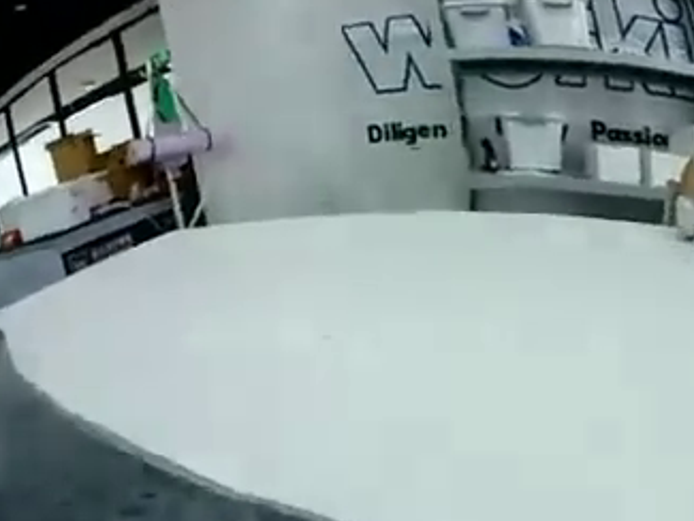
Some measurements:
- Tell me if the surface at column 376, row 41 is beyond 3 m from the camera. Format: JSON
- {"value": false}
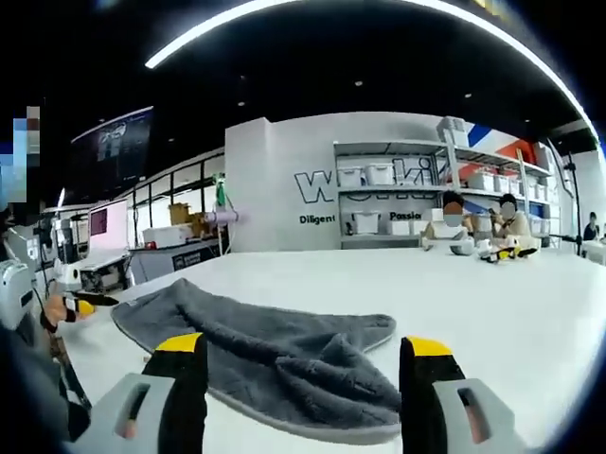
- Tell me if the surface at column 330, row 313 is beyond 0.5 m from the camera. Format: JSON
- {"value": false}
